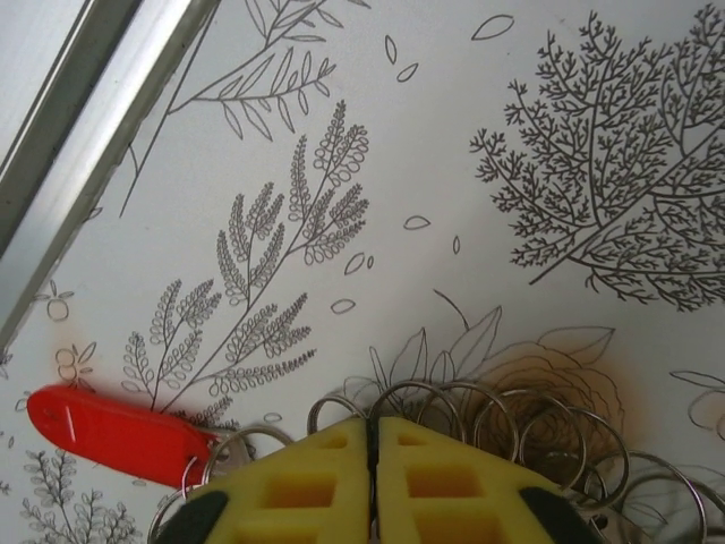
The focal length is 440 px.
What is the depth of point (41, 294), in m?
0.11
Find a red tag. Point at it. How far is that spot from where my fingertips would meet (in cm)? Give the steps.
Where the fingertips would meet: at (371, 440), depth ≈ 9.3 cm
Red tag: at (108, 431), depth ≈ 11.1 cm
Ahead = object depth - fingertip depth = 11.1 - 9.3 = 1.8 cm
Right of the fingertips ≈ -6.6 cm
Down from the fingertips ≈ 0.5 cm
Total distance = sqrt(ahead^2 + right^2 + down^2) = sqrt(1.8^2 + (-6.6)^2 + 0.5^2) = 6.9 cm
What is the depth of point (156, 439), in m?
0.11
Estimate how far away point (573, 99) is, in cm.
8.6
